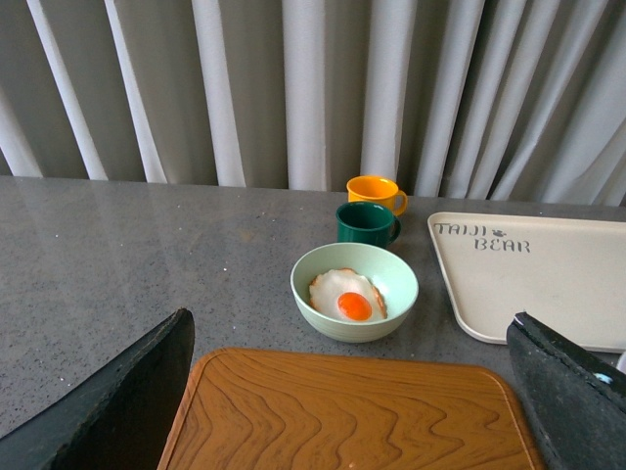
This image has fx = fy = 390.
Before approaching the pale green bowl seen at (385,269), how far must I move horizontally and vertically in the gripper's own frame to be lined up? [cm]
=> Right 7.5 centimetres, then down 18.0 centimetres
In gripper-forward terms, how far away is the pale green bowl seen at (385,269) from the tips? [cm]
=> 28.9 centimetres
